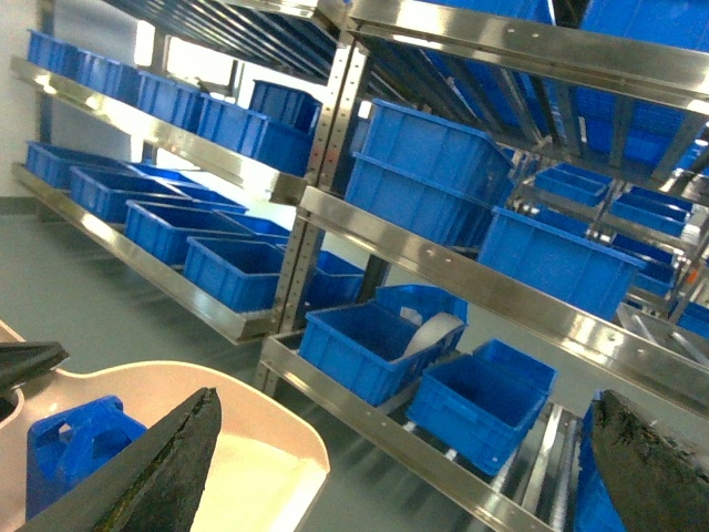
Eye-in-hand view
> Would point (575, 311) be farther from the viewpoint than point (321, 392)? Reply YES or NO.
NO.
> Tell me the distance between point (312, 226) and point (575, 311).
Roughly 893 millimeters.
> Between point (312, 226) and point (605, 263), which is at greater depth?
Point (312, 226).
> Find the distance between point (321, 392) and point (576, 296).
Roughly 843 millimeters.
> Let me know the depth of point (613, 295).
Roughly 1031 millimeters.
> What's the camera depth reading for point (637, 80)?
Roughly 958 millimeters.
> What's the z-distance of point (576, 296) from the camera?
Roughly 1059 millimeters.
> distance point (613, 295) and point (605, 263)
Roughly 79 millimeters.
